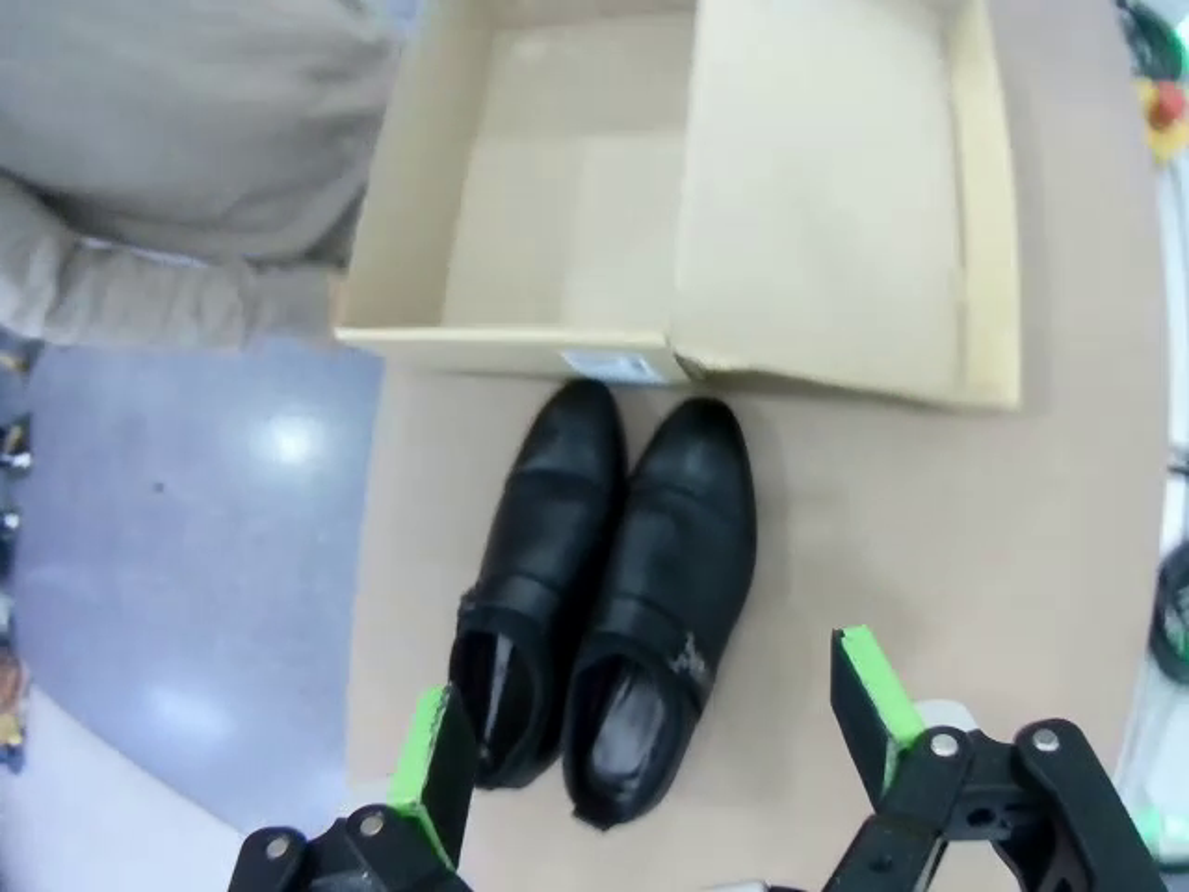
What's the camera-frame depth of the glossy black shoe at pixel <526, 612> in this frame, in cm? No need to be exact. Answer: 38 cm
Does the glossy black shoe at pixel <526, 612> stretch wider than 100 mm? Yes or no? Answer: no
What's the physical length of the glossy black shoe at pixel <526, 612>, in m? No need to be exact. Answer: 0.27 m
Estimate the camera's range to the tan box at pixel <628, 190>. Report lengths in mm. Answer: 467 mm
